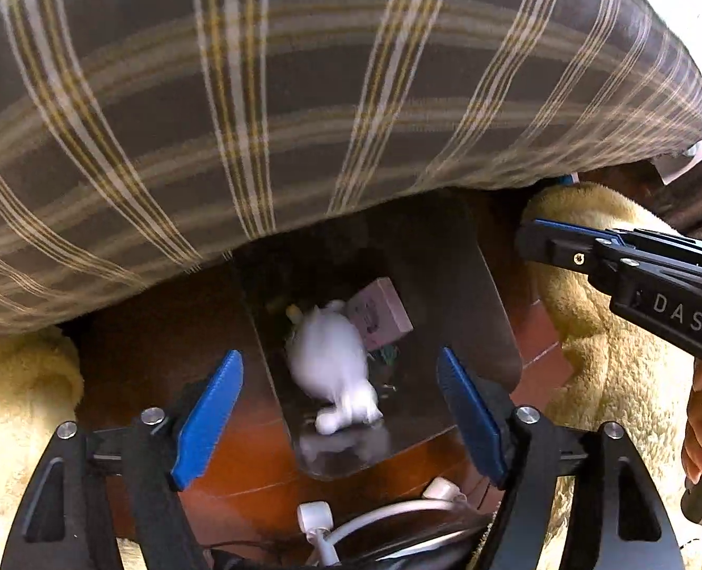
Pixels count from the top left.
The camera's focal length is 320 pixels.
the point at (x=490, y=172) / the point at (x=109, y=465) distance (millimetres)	203
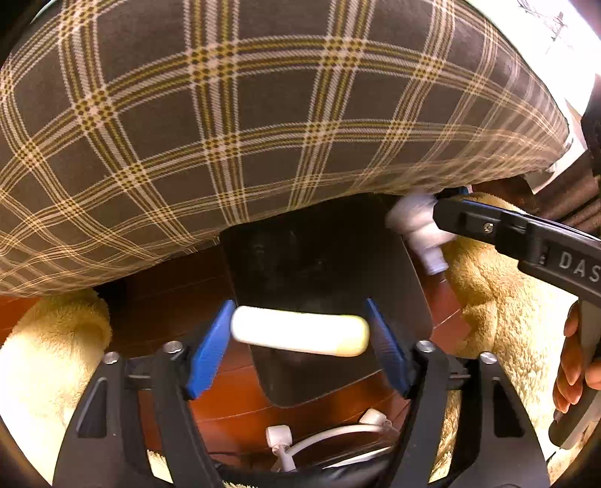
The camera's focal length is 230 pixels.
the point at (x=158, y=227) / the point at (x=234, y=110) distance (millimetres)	79
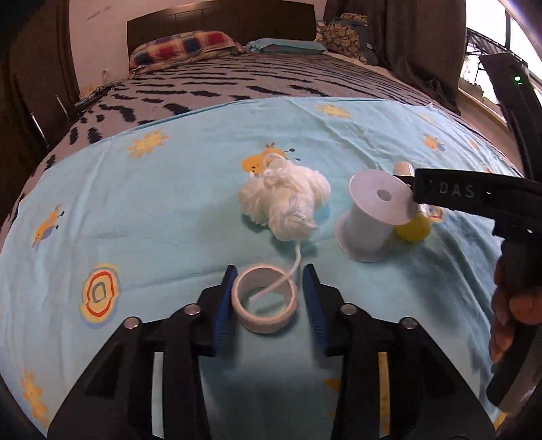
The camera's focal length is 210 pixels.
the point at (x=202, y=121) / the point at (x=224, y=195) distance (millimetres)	171
